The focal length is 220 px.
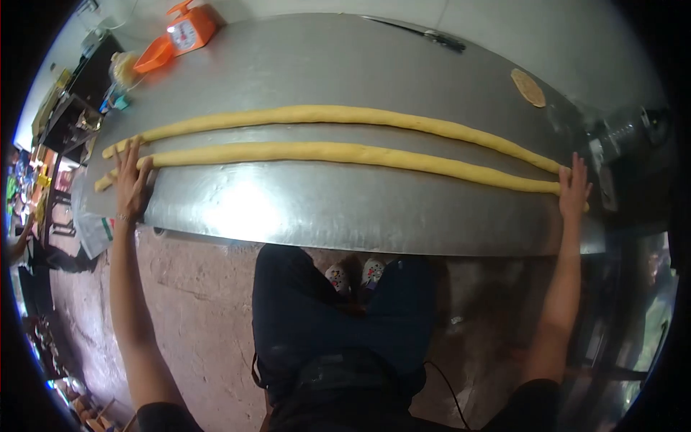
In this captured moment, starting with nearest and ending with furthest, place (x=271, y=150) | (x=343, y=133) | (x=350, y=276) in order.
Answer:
(x=271, y=150)
(x=343, y=133)
(x=350, y=276)

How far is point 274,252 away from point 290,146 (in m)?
0.334

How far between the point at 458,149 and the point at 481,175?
68 mm

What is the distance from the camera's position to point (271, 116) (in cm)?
32.2

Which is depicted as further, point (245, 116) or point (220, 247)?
point (220, 247)

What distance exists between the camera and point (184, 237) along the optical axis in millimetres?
1027

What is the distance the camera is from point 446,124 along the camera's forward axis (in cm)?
33.6

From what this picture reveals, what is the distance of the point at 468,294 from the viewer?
111.1cm

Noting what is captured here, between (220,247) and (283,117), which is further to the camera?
(220,247)

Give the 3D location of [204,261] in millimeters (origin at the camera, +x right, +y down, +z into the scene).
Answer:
(-768, 242, 1011)

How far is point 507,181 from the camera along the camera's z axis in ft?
1.074

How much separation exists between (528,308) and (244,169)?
6.413 feet

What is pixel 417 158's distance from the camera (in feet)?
1.047

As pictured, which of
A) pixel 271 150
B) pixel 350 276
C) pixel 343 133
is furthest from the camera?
pixel 350 276

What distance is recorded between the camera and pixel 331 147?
313 millimetres

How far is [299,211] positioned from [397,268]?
0.398m

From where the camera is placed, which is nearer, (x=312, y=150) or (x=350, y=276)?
(x=312, y=150)

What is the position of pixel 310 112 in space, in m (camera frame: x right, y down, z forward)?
(-0.057, -0.168, 0.327)

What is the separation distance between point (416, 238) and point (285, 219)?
196mm

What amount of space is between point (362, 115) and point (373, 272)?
809 millimetres

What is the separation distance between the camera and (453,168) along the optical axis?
0.322 meters

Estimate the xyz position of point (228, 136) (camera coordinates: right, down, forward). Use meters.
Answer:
(-0.202, -0.139, 0.325)

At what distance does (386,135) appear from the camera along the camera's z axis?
0.350 metres
